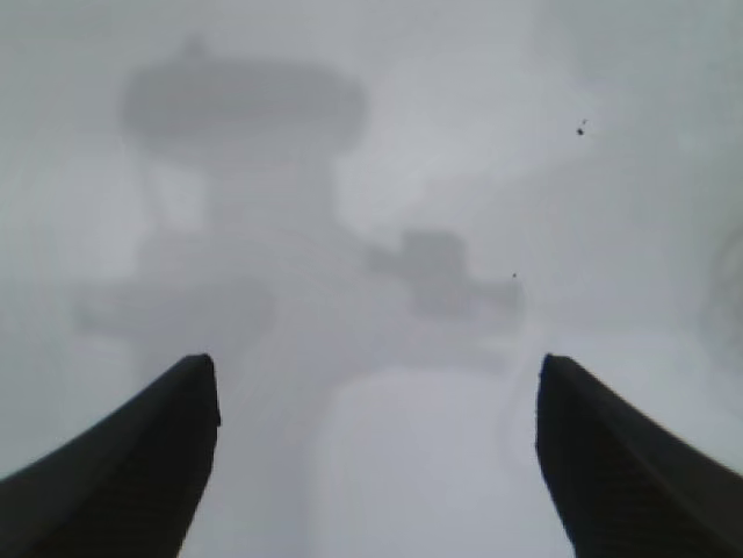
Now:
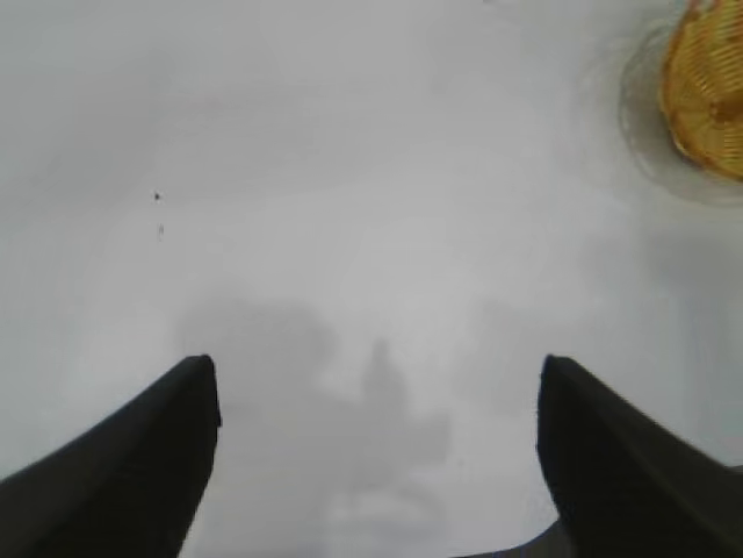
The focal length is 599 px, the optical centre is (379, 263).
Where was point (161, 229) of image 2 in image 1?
hidden
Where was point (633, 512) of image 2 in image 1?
on the gripper
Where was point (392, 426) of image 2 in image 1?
out of view
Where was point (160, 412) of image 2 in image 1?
on the gripper
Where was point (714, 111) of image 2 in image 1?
out of view
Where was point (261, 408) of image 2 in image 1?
out of view
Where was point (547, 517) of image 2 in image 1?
out of view
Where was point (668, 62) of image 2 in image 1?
out of view
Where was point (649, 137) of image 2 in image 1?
out of view
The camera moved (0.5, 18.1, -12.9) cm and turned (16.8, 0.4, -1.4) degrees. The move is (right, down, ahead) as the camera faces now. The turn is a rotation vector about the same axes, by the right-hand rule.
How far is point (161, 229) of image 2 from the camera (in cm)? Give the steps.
Match in image 1: hidden, so can't triangulate
Depth by eye ≈ 33.6 cm
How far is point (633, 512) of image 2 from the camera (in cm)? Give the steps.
Match in image 1: it moves with the camera, so can't triangulate
Depth by eye ≈ 8.4 cm
